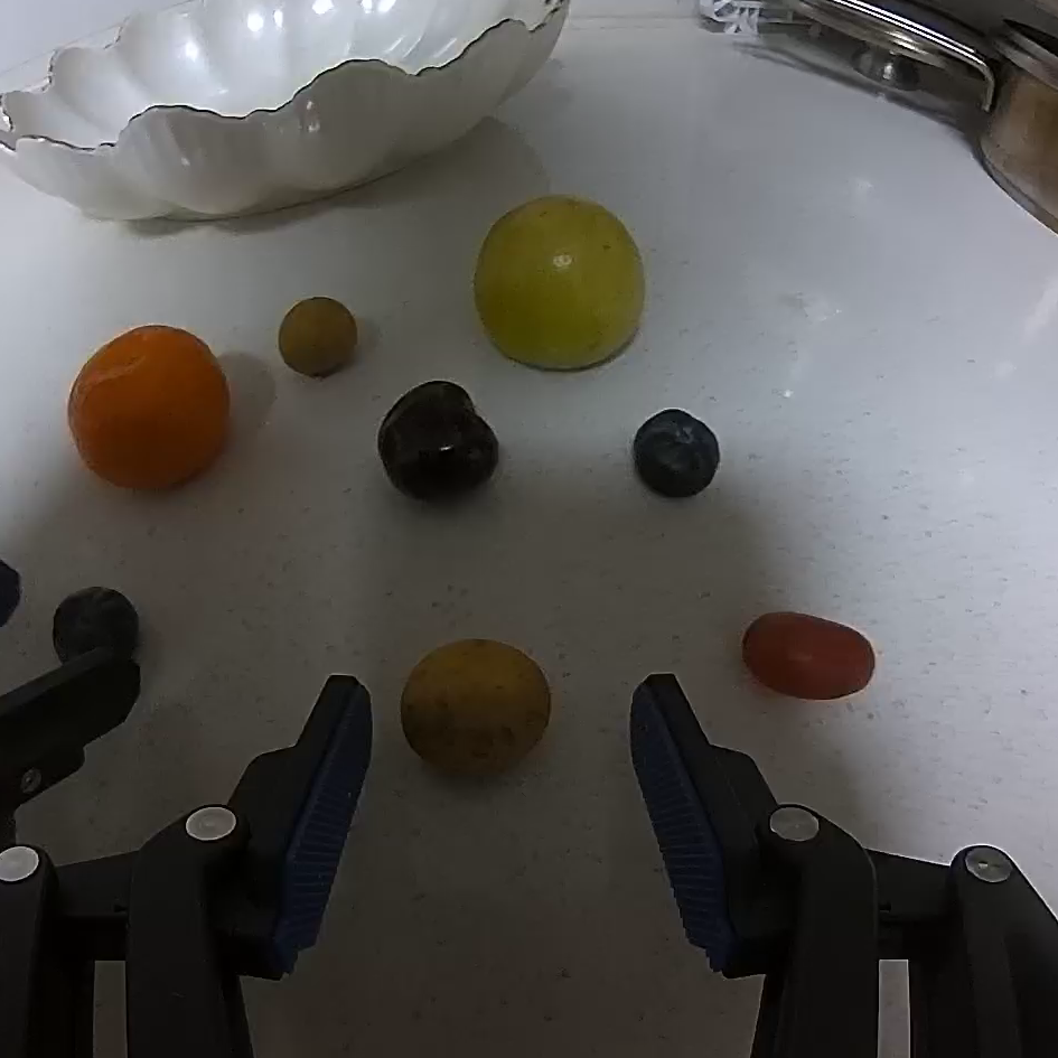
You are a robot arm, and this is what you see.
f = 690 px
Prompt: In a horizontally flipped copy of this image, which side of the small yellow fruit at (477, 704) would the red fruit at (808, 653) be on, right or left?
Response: left

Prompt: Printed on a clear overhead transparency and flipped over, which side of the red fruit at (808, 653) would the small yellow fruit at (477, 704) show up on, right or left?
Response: right

